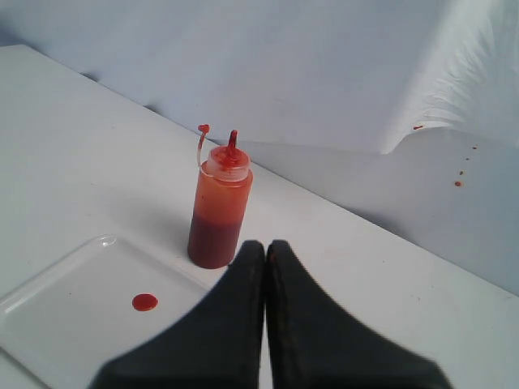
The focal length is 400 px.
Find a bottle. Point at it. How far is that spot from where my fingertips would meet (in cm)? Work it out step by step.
Where the fingertips would meet: at (264, 291), depth ≈ 12.0 cm
Bottle: at (225, 174), depth ≈ 48.3 cm
Forward = object depth - fingertip depth = 48.3 - 12.0 = 36.3 cm
Right of the fingertips ≈ -4.2 cm
Down from the fingertips ≈ -3.9 cm
Straight-line distance = sqrt(forward^2 + right^2 + down^2) = sqrt(36.3^2 + (-4.2)^2 + (-3.9)^2) = 36.7 cm
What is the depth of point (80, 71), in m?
1.009
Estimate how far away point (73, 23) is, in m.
0.951
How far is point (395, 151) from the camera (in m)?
0.668
